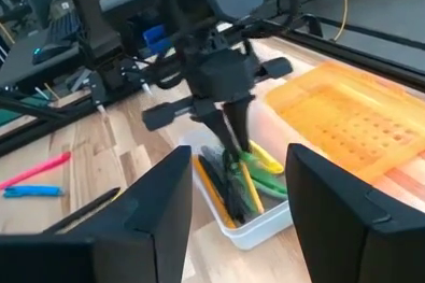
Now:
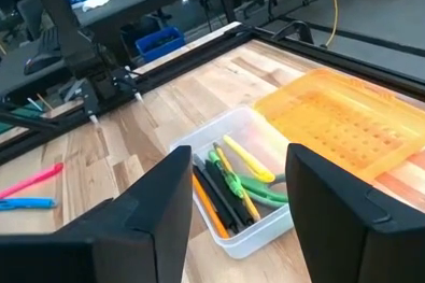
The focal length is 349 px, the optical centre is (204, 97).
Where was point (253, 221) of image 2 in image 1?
[259, 213]
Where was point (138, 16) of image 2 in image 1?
[145, 7]
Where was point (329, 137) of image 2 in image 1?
[338, 131]
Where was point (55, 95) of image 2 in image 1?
[62, 85]
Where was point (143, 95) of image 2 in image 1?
[151, 86]
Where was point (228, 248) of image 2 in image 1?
[235, 238]
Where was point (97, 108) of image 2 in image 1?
[105, 98]
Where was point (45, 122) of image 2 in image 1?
[53, 111]
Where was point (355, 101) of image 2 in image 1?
[365, 95]
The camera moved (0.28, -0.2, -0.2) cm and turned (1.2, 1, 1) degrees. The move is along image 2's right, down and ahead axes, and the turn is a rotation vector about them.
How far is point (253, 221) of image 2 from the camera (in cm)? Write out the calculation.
Same point in image 1: (259, 213)
Lens distortion: small
Without the rotation = (259, 213) rotated by (-1.2, -1, -1) degrees = (255, 220)
Shift in x = 255 − 253 = 2 px, too small to triangulate
Depth ≈ 37.0 cm
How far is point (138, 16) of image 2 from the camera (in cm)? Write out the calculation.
Same point in image 1: (145, 7)
Lens distortion: small
Without the rotation = (145, 7) rotated by (-1.2, -1, -1) degrees = (138, 16)
Shift in x = 138 − 138 = 0 px, too small to triangulate
Depth ≈ 109.0 cm
